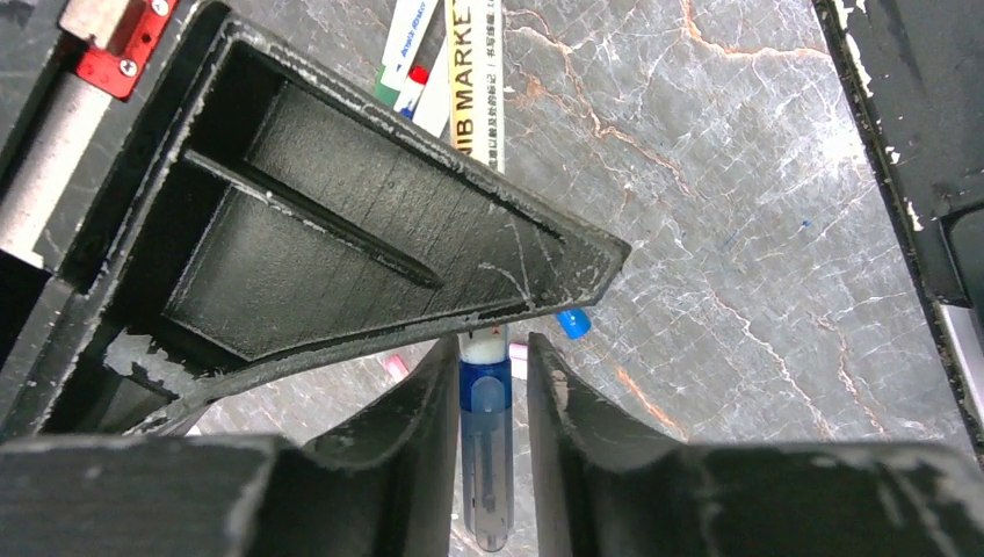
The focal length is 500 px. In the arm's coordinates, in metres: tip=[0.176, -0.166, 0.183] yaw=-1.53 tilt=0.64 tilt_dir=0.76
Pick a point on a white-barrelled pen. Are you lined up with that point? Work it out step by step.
White-barrelled pen: pixel (482, 345)
Spot straight below the gripper: (627, 203)
Gap right in the image ≈ 0.009 m (measured parallel to the ground, though from here the point appears left of the landing spot)
Gap up in the image ≈ 0.013 m (measured parallel to the ground, though from here the point appears below the landing spot)
Image right, in the arm's axes = (cos(yaw), sin(yaw)) = (cos(-1.53), sin(-1.53)) = (0.041, -0.999)
Image up, in the arm's axes = (-sin(yaw), cos(yaw)) = (0.999, 0.041)
Move = gap right × image right + gap up × image up = 0.009 × (0.041, -0.999) + 0.013 × (0.999, 0.041) = (0.013, -0.008) m
New position = tip + move = (0.176, -0.166) + (0.013, -0.008) = (0.189, -0.174) m
Distance to move = √(0.013² + (-0.008)²) = 0.015 m
Lined up (within 0.02 m)? 0.015 < 0.02, so yes
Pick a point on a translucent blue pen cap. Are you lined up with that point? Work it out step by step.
Translucent blue pen cap: pixel (486, 429)
Spot straight below the gripper: (627, 203)
Gap right in the image ≈ 0.011 m (measured parallel to the ground, though from here the point appears left of the landing spot)
Gap up in the image ≈ -0.010 m
Image right, in the arm's axes = (cos(yaw), sin(yaw)) = (cos(-1.53), sin(-1.53)) = (0.041, -0.999)
Image up, in the arm's axes = (-sin(yaw), cos(yaw)) = (0.999, 0.041)
Move = gap right × image right + gap up × image up = 0.011 × (0.041, -0.999) + (-0.010) × (0.999, 0.041) = (-0.010, -0.011) m
New position = tip + move = (0.176, -0.166) + (-0.010, -0.011) = (0.166, -0.177) m
Distance to move = √((-0.010)² + (-0.011)²) = 0.015 m
Lined up (within 0.02 m)? 0.015 < 0.02, so yes
